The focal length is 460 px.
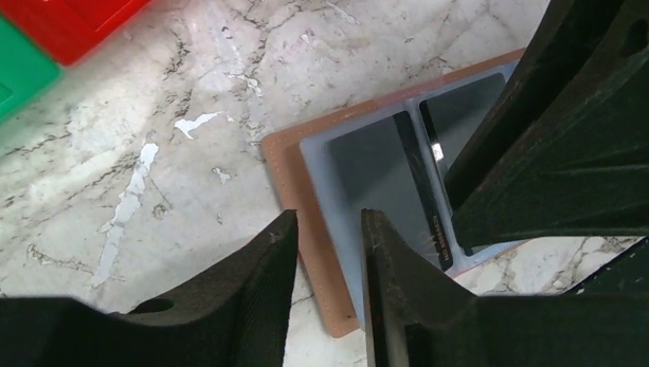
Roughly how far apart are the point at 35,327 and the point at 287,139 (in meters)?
0.18

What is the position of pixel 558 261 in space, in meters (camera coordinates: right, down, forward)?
(0.141, 0.047, 0.269)

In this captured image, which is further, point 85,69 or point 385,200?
point 385,200

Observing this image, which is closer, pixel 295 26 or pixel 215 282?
pixel 215 282

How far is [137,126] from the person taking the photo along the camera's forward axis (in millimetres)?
196

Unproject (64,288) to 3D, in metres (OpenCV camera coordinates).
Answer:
(-0.106, 0.042, 0.194)

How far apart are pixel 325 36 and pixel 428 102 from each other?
2.36 inches

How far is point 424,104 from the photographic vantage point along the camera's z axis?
0.738ft

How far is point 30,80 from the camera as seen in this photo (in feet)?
0.51

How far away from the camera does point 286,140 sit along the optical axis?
214 mm

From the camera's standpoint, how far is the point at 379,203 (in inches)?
8.66

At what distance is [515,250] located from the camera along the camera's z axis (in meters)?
0.26

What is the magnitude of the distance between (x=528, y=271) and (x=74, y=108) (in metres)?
0.25

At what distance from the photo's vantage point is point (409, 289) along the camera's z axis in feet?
0.27

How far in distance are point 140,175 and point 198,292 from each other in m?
0.13

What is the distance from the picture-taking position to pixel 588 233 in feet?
0.46

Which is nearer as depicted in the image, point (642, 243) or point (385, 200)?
point (385, 200)

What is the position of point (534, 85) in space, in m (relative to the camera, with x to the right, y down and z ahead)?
(0.069, -0.032, 0.145)

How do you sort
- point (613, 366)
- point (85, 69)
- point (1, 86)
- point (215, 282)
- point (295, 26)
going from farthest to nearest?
1. point (295, 26)
2. point (85, 69)
3. point (1, 86)
4. point (215, 282)
5. point (613, 366)

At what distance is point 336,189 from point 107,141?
0.326 feet

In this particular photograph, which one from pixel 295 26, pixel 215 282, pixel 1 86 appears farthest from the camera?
pixel 295 26

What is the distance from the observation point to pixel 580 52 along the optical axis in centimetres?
13.8

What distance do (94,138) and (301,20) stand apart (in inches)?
4.05
